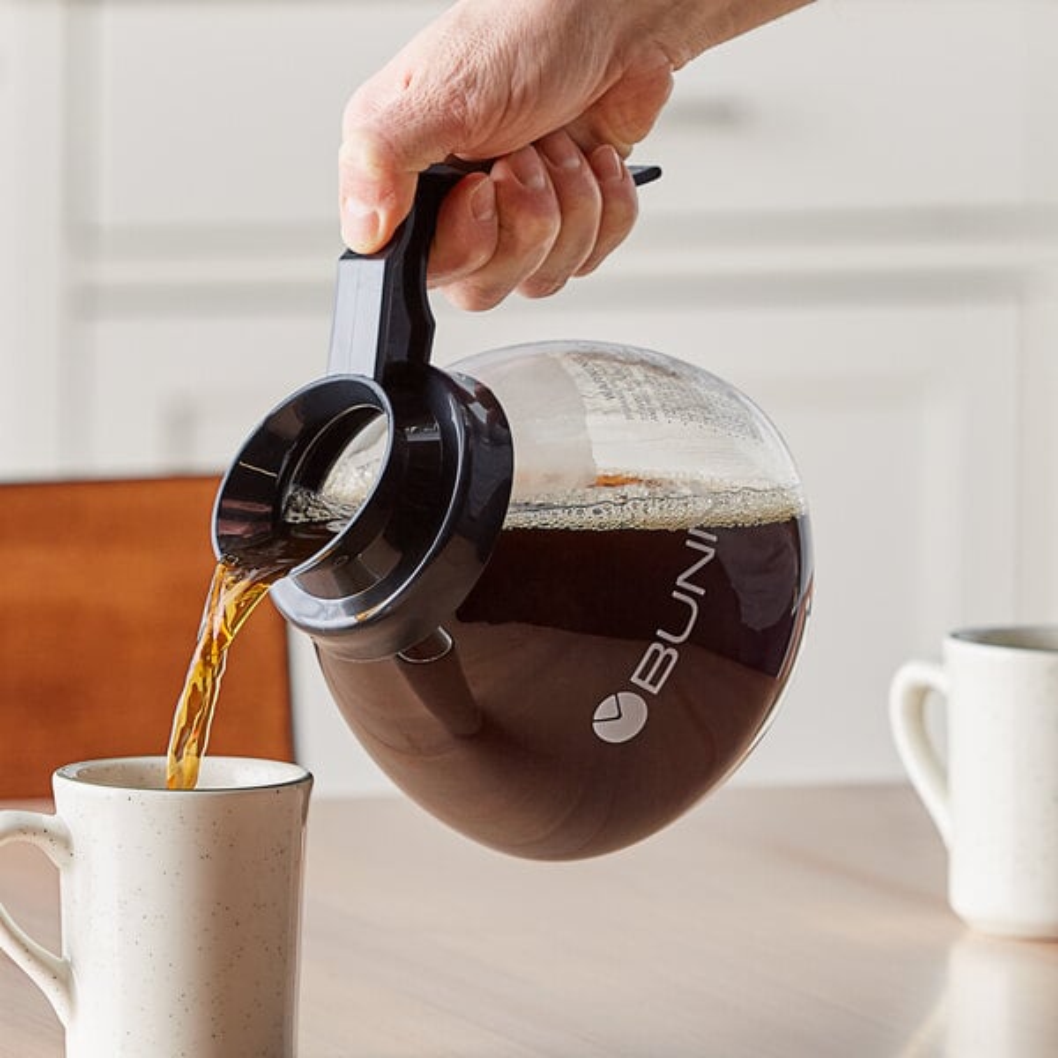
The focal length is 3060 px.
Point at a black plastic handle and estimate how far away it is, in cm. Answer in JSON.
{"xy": [397, 284], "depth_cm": 95.5}
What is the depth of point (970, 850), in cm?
110.5
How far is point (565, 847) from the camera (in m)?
0.984
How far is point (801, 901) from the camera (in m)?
1.137
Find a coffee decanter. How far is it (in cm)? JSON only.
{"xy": [526, 563], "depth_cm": 92.8}
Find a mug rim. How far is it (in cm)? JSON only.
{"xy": [159, 764], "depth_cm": 93.8}
